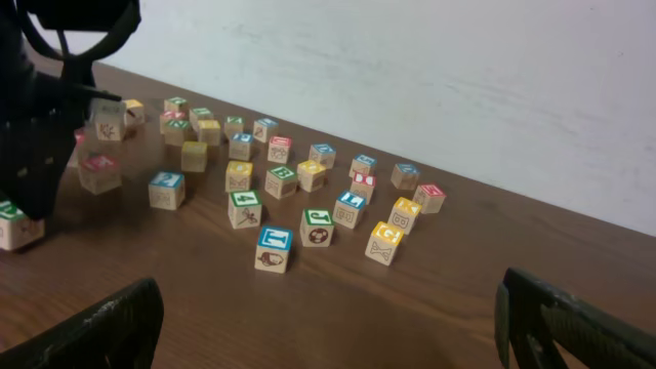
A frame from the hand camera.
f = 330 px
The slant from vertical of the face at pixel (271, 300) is 90 degrees.
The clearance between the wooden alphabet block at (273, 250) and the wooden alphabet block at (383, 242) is 88 millimetres.
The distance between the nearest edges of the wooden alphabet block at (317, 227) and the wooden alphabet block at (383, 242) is 40 millimetres.
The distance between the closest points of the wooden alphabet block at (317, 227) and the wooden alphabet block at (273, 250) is 27 millimetres.
